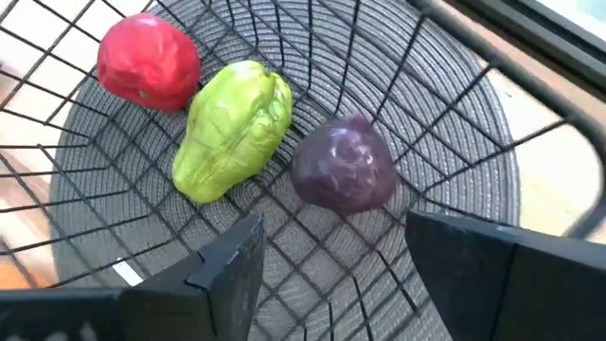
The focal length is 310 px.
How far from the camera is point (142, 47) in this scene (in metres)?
0.201

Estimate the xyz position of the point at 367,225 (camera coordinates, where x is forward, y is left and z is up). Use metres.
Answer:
(0.227, -0.044, -0.040)

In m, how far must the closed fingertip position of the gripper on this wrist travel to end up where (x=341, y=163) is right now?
0.068

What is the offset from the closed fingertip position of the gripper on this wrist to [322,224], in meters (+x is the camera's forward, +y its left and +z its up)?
(0.123, 0.000, -0.022)

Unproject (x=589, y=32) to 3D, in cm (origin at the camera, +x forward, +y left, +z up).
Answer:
(20.5, -18.9, 9.3)

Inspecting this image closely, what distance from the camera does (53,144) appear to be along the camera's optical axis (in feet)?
0.904

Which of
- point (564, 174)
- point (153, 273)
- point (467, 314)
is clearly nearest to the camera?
point (467, 314)

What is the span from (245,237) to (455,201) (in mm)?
183

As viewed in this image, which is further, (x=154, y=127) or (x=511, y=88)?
(x=154, y=127)

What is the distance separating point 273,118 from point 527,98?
182 mm

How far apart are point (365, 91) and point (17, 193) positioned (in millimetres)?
322

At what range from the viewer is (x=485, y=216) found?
21.3 cm

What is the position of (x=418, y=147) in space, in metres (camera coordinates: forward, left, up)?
(0.228, -0.082, 0.018)

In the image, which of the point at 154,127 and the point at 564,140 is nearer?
the point at 564,140

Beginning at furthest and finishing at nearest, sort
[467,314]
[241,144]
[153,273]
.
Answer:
[153,273]
[241,144]
[467,314]

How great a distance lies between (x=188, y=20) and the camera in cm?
26.5

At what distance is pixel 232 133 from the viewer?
0.602ft

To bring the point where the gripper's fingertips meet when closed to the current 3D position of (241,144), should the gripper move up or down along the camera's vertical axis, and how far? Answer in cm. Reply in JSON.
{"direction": "up", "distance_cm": 3.5}

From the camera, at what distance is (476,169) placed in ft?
0.714

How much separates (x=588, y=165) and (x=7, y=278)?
47.0cm

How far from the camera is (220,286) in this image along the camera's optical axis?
0.209 ft

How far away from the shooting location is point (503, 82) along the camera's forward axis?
0.221 m

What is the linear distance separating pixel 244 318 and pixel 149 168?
0.216 m

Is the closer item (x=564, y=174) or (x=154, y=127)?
(x=564, y=174)

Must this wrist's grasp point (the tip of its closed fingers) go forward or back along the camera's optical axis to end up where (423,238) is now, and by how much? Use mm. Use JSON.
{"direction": "back", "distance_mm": 19}

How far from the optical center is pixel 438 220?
0.086m

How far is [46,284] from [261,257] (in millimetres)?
276
